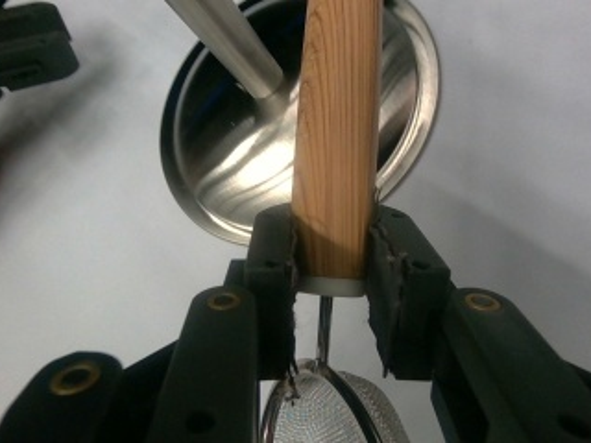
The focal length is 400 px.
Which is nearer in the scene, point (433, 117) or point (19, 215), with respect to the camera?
point (433, 117)

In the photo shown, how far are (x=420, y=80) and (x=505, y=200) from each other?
0.207ft

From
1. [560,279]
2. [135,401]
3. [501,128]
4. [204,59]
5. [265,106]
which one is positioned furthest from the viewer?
[204,59]

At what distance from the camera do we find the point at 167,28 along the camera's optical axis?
252 mm

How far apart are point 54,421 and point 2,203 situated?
28.0 cm

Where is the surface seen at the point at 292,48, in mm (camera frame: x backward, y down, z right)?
(-205, -88, -1)

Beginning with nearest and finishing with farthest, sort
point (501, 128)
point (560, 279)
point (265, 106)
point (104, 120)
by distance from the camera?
point (560, 279) < point (501, 128) < point (265, 106) < point (104, 120)

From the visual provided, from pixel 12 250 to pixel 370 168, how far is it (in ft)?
0.836

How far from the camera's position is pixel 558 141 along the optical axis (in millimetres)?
153

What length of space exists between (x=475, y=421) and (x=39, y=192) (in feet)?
0.917

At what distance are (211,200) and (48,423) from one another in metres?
0.159

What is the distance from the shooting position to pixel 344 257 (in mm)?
96

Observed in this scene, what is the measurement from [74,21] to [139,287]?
0.217 meters

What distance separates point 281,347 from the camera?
0.079 m

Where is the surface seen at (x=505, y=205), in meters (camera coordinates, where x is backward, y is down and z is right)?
(-0.154, -0.006, 0.080)

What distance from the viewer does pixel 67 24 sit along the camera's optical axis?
0.966ft

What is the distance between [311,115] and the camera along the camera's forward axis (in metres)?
0.098

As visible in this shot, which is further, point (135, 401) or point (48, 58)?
point (48, 58)

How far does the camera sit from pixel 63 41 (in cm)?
21.5

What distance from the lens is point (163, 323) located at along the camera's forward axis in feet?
0.645

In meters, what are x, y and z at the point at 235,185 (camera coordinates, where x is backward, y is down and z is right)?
(-0.199, -0.018, -0.030)

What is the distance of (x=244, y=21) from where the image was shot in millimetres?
151

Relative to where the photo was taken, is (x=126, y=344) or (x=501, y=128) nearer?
(x=501, y=128)
